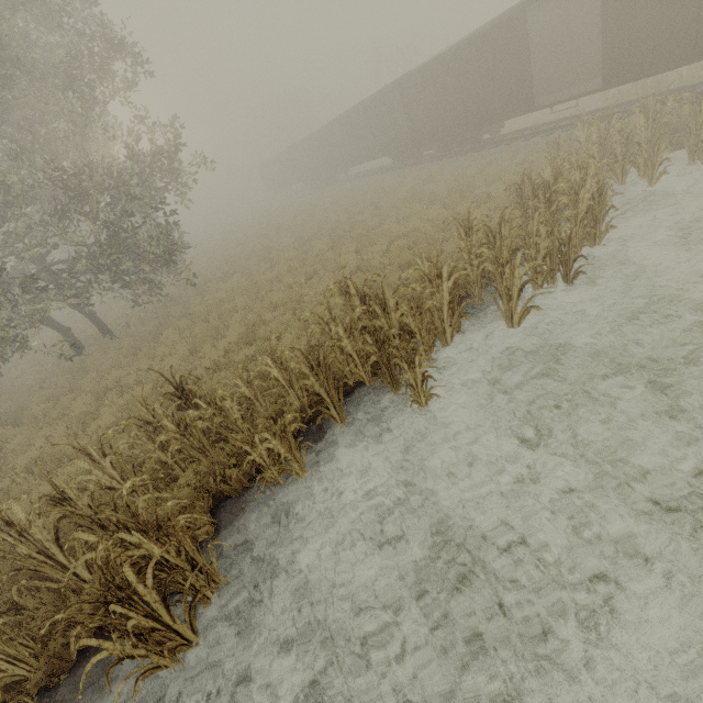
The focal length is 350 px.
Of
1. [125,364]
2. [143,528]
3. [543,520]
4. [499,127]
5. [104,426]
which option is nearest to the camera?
[143,528]

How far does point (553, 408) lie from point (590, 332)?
183cm

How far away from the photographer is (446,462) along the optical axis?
4.84 metres

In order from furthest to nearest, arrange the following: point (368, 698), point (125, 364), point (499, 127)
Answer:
point (499, 127), point (125, 364), point (368, 698)

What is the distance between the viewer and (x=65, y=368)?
14391 mm

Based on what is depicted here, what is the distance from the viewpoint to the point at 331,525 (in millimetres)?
4617

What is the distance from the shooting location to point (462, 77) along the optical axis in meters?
17.0

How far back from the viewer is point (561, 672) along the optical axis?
9.57 ft

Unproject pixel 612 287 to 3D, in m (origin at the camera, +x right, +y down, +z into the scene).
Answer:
(4.90, -1.21, 6.60)

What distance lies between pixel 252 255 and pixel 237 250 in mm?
5412

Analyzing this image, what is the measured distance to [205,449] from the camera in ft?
18.2

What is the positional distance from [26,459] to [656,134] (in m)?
17.6

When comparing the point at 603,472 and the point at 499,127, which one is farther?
the point at 499,127

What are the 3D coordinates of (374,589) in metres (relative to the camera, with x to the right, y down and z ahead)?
(0.25, 2.62, 3.88)

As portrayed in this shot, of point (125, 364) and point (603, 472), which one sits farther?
point (125, 364)

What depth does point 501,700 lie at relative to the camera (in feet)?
9.56

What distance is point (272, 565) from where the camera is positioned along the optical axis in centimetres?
443

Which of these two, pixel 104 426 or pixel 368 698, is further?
pixel 104 426

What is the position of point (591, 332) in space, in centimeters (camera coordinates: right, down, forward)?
(400, -32, 586)

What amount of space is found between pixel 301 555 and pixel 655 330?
6175mm

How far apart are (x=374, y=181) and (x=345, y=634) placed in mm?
28508

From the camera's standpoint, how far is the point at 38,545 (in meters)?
4.45

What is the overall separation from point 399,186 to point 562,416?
796 inches
